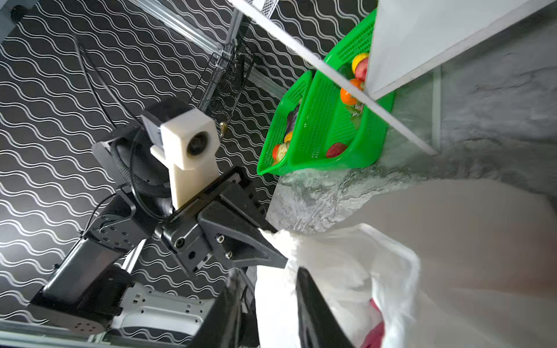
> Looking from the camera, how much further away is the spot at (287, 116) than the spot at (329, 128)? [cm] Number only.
29.1
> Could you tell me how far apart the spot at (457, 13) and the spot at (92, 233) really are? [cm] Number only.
46.6
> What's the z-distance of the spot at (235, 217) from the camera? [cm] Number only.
16.6
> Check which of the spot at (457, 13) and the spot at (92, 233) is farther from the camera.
spot at (92, 233)
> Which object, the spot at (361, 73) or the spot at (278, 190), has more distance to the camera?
spot at (278, 190)
